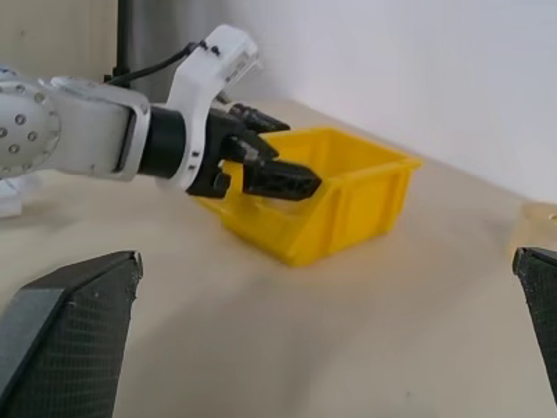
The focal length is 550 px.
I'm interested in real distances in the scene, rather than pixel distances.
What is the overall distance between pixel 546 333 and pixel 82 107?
1.033 feet

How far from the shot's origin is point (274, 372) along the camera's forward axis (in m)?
0.338

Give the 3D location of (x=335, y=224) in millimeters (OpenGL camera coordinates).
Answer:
(49, -13, -473)

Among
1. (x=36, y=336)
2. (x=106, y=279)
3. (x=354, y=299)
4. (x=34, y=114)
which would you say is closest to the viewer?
(x=36, y=336)

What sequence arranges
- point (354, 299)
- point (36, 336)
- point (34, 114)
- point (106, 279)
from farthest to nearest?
point (354, 299), point (34, 114), point (106, 279), point (36, 336)

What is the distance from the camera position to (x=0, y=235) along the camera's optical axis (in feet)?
1.481

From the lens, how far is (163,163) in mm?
390

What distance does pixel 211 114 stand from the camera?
1.336 ft

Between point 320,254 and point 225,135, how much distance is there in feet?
0.457

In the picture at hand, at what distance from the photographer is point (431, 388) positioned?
343 mm

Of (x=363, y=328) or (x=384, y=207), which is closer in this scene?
(x=363, y=328)

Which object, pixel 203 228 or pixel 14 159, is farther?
pixel 203 228

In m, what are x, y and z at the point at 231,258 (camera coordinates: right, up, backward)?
(-0.040, -0.043, -0.472)

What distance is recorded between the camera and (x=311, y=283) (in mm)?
450

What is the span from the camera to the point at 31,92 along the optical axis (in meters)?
0.320

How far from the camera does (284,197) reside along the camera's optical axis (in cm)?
44.2

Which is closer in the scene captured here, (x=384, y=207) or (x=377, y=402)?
(x=377, y=402)

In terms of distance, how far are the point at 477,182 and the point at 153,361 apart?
0.596 m

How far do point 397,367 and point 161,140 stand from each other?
0.221 meters

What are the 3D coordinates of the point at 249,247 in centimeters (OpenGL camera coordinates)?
(-2.6, -3.5, -49.4)

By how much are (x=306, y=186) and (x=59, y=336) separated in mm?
377

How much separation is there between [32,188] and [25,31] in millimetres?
725

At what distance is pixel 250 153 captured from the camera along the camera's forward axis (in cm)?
41.3
